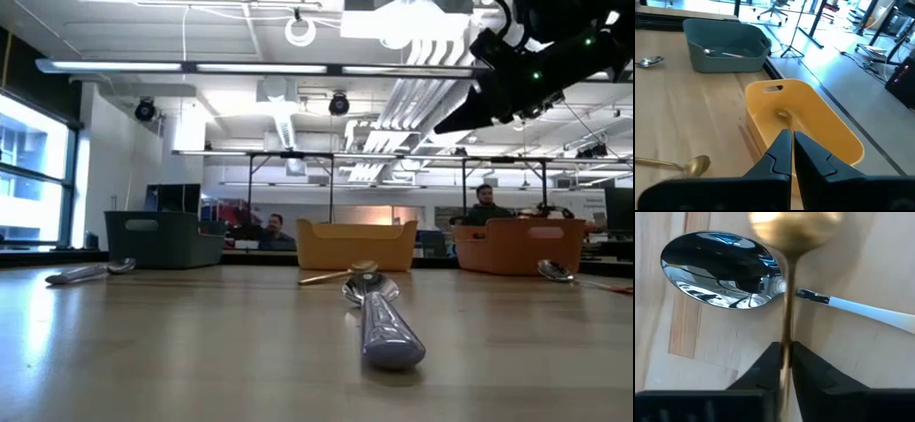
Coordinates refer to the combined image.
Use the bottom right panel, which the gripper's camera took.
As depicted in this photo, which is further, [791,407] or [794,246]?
[791,407]

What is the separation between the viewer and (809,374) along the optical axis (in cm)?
7.1

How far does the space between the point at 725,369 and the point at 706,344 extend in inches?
0.72

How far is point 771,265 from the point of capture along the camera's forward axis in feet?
0.276

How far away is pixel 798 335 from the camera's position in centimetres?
10.0

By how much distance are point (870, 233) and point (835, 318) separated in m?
0.042

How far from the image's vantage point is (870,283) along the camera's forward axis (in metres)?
0.092

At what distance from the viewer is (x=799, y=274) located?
0.091 m

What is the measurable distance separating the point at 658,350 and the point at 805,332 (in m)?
0.083

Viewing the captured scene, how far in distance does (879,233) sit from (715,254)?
0.073m

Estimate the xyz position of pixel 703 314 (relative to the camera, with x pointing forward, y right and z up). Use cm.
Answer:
(9.8, -3.8, 0.1)

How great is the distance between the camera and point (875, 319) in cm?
9.7

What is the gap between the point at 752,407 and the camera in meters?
0.035

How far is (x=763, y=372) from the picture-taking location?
0.225 feet

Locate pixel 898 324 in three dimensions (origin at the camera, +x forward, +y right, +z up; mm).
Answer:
(97, 63, -4)
